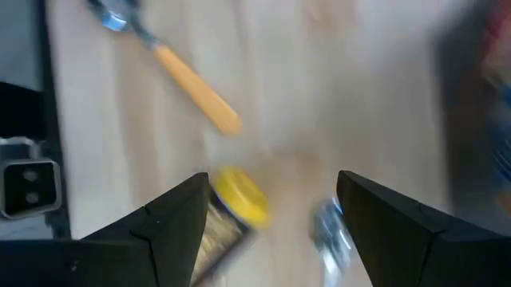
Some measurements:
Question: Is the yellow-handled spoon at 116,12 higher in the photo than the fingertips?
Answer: yes

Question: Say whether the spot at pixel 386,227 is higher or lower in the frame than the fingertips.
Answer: lower

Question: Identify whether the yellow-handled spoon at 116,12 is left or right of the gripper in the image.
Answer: left

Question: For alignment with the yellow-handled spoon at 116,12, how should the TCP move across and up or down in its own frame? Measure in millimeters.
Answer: 129 to the left and 82 up

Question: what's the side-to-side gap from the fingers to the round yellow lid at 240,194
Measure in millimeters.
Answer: 19 to the left

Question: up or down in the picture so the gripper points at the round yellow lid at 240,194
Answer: down

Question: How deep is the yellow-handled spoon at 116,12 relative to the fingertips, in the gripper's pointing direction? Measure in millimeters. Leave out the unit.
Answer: 150

